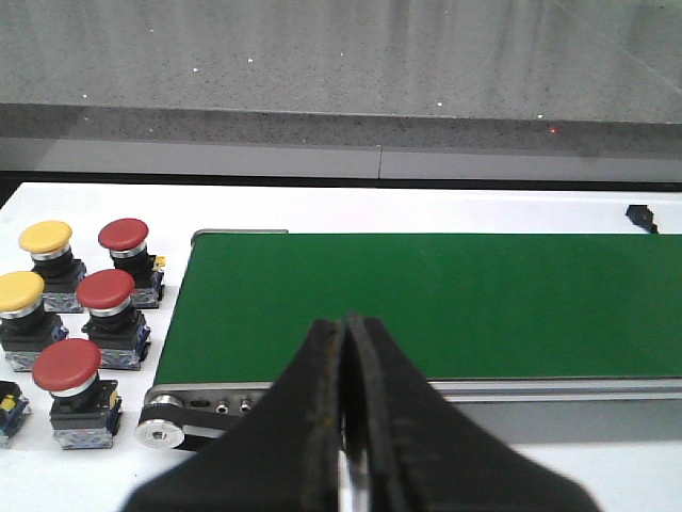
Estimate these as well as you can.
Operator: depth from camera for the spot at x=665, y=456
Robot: Its depth is about 36.3 cm.
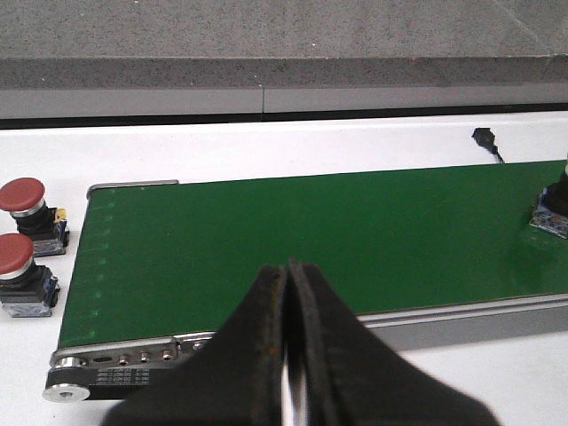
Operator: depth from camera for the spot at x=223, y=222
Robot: Its depth is about 37.1 cm.
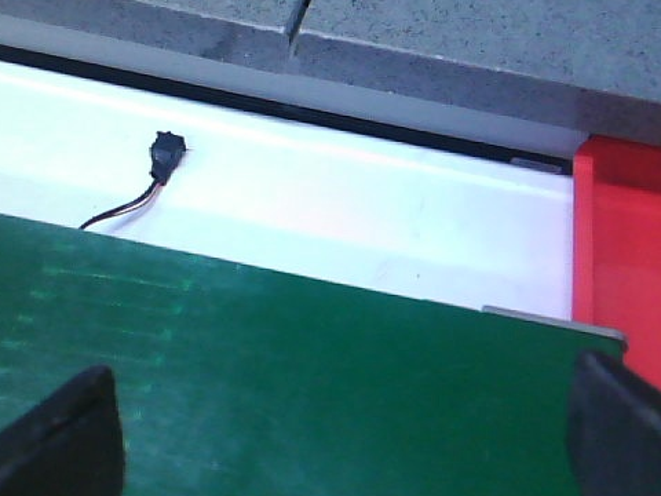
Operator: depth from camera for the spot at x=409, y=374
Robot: Its depth is about 34.8 cm.
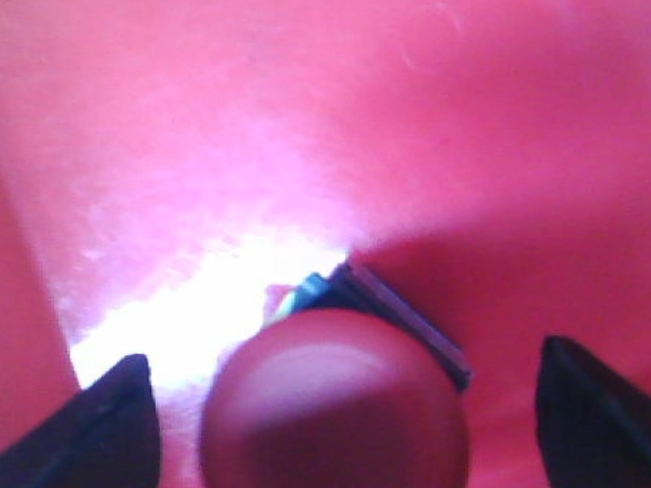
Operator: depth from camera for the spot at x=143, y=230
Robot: Its depth is about 17.5 cm.
